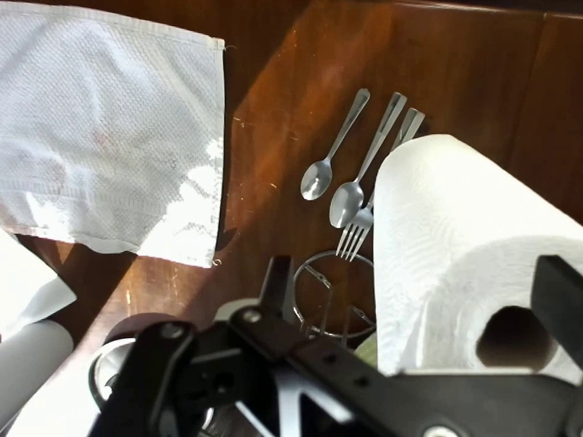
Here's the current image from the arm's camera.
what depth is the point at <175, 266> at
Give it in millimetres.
575 mm
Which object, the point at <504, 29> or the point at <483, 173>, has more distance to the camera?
The point at <504, 29>
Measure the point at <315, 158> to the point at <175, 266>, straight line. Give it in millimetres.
229 mm
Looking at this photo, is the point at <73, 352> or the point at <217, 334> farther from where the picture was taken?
The point at <73, 352>
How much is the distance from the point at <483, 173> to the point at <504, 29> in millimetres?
216 mm
